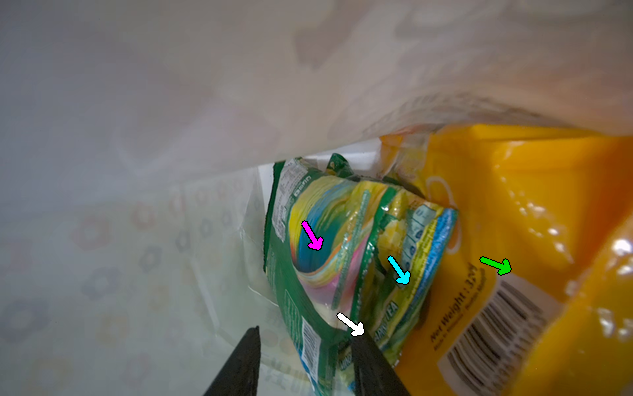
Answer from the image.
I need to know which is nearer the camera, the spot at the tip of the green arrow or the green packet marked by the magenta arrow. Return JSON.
{"result": "spot at the tip of the green arrow"}
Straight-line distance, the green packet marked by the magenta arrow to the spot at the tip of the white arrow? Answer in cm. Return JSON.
{"result_cm": 4.6}
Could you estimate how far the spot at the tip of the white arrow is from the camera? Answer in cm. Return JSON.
{"result_cm": 8.3}
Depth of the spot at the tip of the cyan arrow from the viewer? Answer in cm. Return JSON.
{"result_cm": 10.9}
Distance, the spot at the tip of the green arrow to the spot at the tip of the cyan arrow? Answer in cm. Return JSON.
{"result_cm": 4.0}
